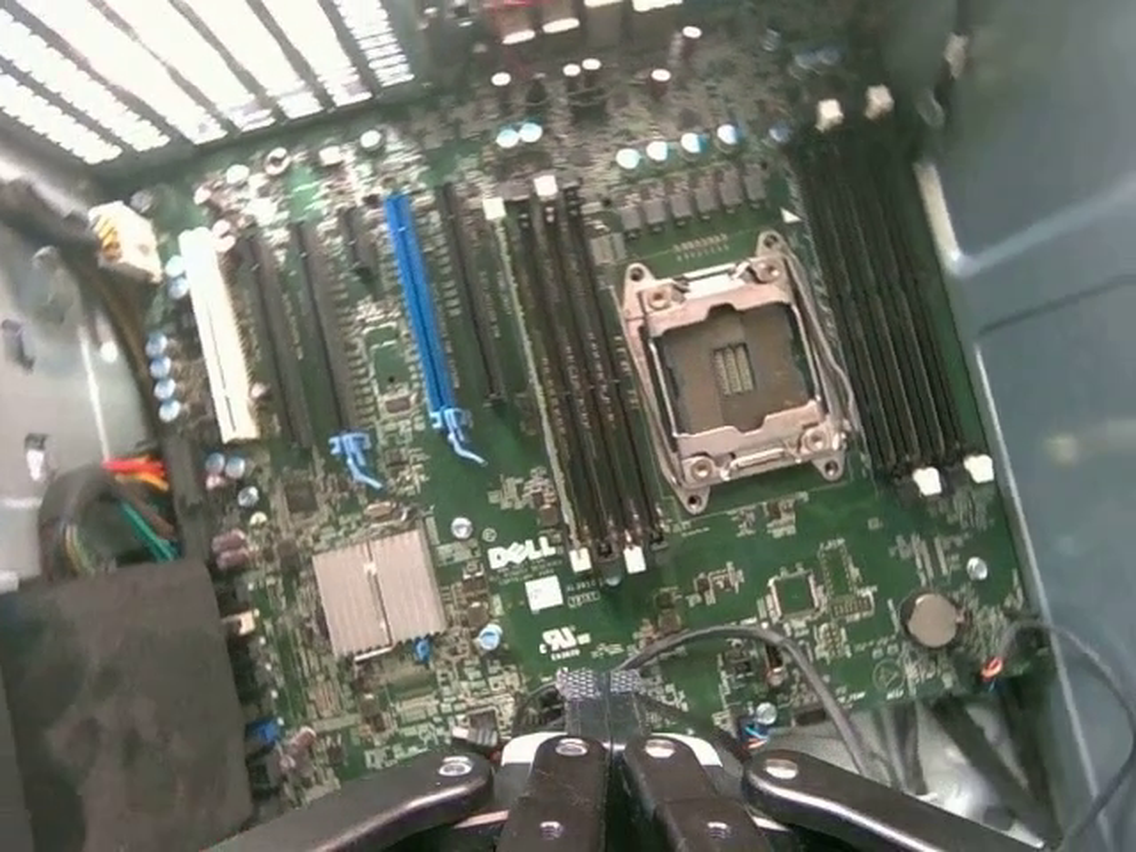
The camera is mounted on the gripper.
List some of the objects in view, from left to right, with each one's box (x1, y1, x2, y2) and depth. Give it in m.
- black cable: [0, 178, 160, 433]; 0.280 m
- green motherboard: [140, 4, 1022, 802]; 0.286 m
- white expansion slot: [179, 227, 259, 444]; 0.277 m
- black expansion slot: [240, 225, 314, 449]; 0.279 m
- black expansion slot: [289, 222, 362, 431]; 0.280 m
- silver heatsink: [312, 529, 447, 659]; 0.273 m
- black expansion slot: [337, 206, 382, 291]; 0.280 m
- blue expansion slot: [383, 193, 486, 465]; 0.270 m
- black expansion slot: [435, 183, 504, 403]; 0.279 m
- black expansion slot: [508, 197, 607, 550]; 0.279 m
- black expansion slot: [540, 199, 630, 554]; 0.282 m
- black expansion slot: [564, 185, 664, 545]; 0.280 m
- black cable: [616, 625, 879, 779]; 0.223 m
- black expansion slot: [792, 121, 964, 479]; 0.281 m
- black cable: [928, 696, 1060, 845]; 0.285 m
- black cable: [983, 618, 1136, 852]; 0.238 m

